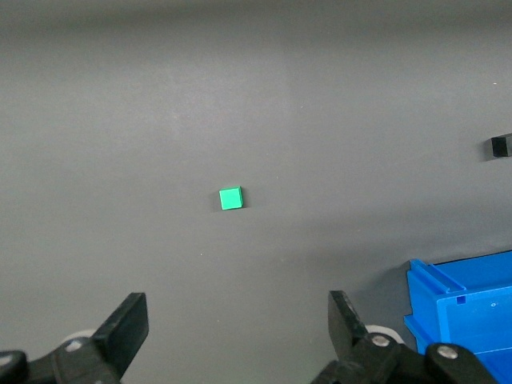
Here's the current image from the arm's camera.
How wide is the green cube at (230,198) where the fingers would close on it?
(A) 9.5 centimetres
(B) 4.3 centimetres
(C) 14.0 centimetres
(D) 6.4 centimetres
B

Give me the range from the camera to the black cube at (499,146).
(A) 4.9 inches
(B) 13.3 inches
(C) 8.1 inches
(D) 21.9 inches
D

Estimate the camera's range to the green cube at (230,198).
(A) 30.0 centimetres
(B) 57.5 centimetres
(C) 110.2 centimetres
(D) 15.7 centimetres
B

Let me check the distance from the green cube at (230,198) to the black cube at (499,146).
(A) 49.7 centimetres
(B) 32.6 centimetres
A

